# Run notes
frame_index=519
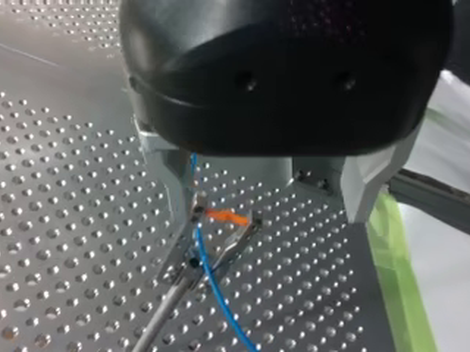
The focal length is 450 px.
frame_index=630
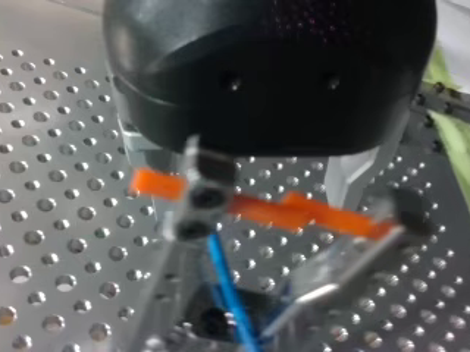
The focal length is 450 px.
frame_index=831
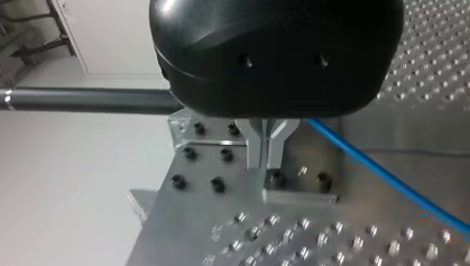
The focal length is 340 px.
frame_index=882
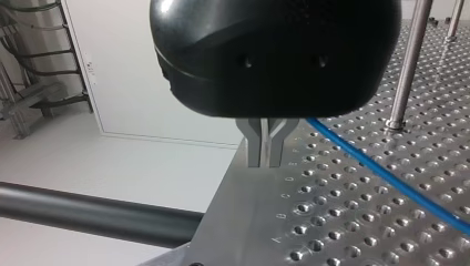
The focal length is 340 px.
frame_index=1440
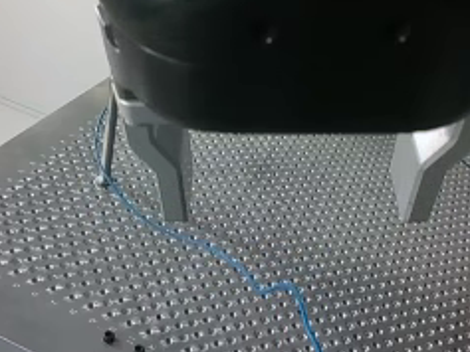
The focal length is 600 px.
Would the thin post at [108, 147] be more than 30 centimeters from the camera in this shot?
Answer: Yes.
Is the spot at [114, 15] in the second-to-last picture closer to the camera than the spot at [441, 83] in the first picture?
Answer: No.
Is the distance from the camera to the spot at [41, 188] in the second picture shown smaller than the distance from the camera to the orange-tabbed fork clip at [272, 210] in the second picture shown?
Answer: No.
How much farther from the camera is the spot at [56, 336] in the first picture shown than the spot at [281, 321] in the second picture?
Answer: 21.0 centimeters.
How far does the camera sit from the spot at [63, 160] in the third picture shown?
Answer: About 132.0 centimeters.
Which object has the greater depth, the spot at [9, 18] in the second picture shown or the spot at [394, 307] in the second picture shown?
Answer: The spot at [9, 18] in the second picture shown.
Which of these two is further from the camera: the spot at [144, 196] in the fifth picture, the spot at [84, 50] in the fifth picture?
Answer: The spot at [84, 50] in the fifth picture.
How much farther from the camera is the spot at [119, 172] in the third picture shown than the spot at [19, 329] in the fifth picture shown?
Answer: 71.2 centimeters.
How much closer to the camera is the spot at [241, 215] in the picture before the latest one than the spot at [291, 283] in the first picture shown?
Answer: 17.8 centimeters.
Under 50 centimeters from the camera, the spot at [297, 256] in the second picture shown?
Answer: Yes.
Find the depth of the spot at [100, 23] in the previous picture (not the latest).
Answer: About 137.2 centimeters.
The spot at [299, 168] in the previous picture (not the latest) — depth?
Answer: About 26.2 centimeters.
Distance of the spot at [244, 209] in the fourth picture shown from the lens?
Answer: About 22.3 centimeters.
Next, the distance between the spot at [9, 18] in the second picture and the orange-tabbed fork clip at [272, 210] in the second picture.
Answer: About 31.6 centimeters.
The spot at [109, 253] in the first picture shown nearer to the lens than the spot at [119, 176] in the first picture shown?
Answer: Yes.
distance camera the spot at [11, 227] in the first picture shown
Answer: About 32.7 centimeters.
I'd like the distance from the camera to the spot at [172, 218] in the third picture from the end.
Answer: About 22.3 centimeters.
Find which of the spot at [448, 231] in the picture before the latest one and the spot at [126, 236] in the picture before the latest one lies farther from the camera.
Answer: The spot at [126, 236] in the picture before the latest one.
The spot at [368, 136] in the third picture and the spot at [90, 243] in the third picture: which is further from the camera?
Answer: The spot at [90, 243] in the third picture.
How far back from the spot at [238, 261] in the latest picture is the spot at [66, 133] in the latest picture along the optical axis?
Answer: About 12.5 centimeters.
